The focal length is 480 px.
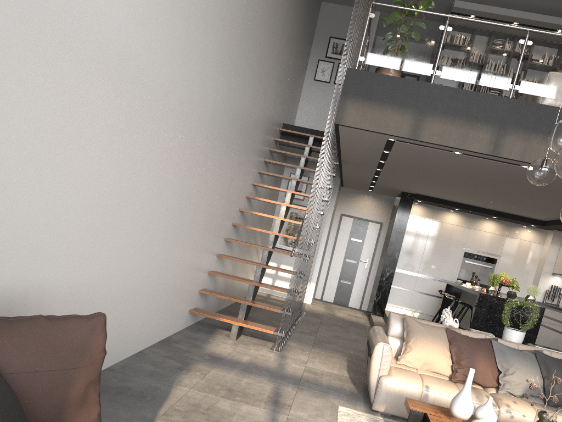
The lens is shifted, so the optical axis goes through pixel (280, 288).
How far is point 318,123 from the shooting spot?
385 inches

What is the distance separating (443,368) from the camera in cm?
455

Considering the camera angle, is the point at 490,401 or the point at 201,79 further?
the point at 201,79

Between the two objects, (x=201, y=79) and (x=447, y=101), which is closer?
(x=201, y=79)

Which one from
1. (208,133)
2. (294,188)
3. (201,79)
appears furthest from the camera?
(294,188)

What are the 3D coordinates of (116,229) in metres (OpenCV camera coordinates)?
(-1.19, -0.43, 3.47)

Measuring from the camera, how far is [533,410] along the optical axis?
4107mm

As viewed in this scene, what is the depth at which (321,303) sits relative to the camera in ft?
35.0

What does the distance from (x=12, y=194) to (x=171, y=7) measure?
2.01 metres

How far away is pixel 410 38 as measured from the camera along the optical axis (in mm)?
5169

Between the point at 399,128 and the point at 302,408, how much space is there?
318 cm

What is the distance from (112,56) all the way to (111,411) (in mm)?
2208

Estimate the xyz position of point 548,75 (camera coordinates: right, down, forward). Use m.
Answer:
(2.79, -2.23, 5.02)

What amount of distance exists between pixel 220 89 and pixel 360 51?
1.62 m

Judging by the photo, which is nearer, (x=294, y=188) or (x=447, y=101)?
(x=447, y=101)

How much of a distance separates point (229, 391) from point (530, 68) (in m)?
4.52

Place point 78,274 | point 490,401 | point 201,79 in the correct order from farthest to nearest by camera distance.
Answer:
point 201,79, point 490,401, point 78,274

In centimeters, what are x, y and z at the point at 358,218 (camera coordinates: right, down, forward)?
(177, -161, 1100)

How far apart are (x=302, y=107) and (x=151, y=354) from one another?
7061 mm

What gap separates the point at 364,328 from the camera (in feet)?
28.2

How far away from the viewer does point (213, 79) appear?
4.68 metres

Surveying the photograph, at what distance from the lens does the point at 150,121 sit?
3576 millimetres

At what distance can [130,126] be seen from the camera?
331 centimetres
